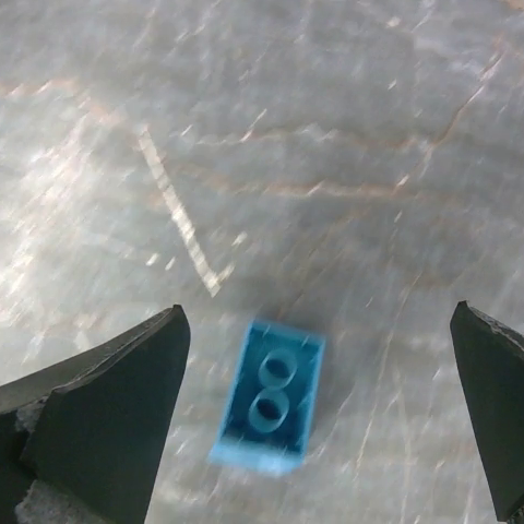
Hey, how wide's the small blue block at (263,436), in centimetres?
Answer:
3.1 cm
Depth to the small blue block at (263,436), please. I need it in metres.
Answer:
0.169 m
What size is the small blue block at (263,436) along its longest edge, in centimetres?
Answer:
5.3 cm
